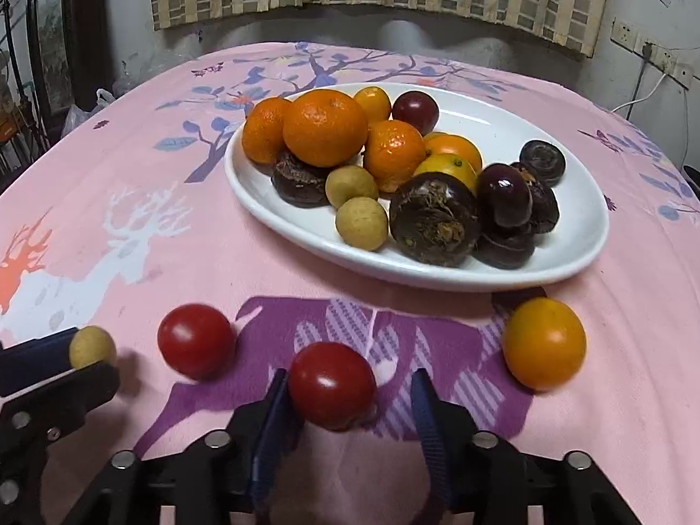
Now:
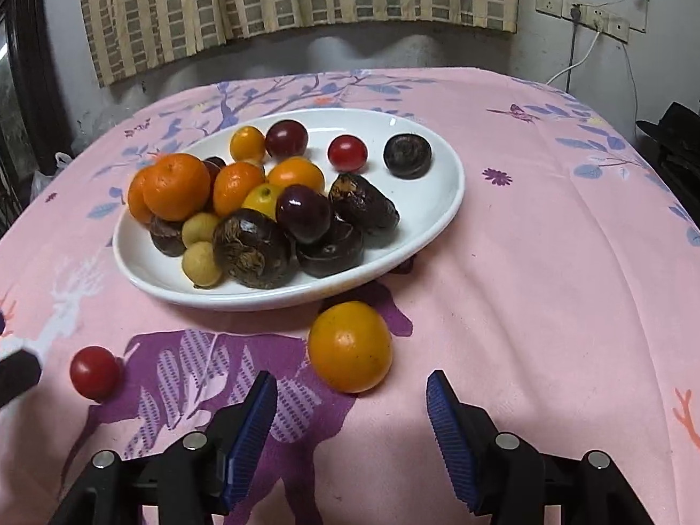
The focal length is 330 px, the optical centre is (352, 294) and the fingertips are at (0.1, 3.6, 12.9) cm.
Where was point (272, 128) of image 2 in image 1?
[402, 96]
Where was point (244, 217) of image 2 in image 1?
[449, 184]
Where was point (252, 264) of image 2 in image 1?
[449, 238]
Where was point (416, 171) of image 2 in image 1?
[552, 180]
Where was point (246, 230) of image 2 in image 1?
[450, 198]
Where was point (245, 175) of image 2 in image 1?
[409, 137]
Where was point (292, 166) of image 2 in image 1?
[451, 142]
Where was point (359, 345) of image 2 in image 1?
[568, 345]
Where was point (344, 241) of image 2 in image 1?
[527, 234]
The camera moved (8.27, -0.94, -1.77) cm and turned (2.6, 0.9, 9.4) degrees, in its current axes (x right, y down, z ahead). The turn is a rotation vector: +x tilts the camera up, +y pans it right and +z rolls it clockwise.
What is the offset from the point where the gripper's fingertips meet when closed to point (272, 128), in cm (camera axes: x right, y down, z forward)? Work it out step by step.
Match in image 1: (402, 96)
Lens distortion: too large to triangulate
Estimated depth ≈ 25.4 cm
Right of the camera ≈ -7.0 cm
Down from the camera ≈ -14.4 cm
Offset = (right, down, depth) - fingertips = (-7.0, -14.4, 25.4) - (0.1, 3.6, 12.9) = (-7.1, -18.0, 12.5) cm
If I closed now, would that point be between the fingertips? no
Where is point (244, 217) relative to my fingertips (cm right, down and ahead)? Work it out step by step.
Match in image 1: (449, 184)
Lens distortion: small
Corrected for the turn = (449, 184) rotated by (-2.6, -0.9, -9.4) degrees = (424, 187)
Shift in x = 424 - 244 = 180 px
Pixels from centre = 424 - 352 = 72 px
Depth = (focal length * move right - pixels from centre * move ahead) / shift = (330 * 8.27 - 72 * (-1.77)) / 180 = (2729.1 - (-127.44)) / 180 = 2856.54 / 180 = 15.9 cm
Right of the camera ≈ -5.5 cm
Down from the camera ≈ -3.9 cm
Offset = (right, down, depth) - fingertips = (-5.5, -3.9, 15.9) - (0.1, 3.6, 12.9) = (-5.6, -7.5, 3.0) cm
If I closed now, would that point be between the fingertips? no
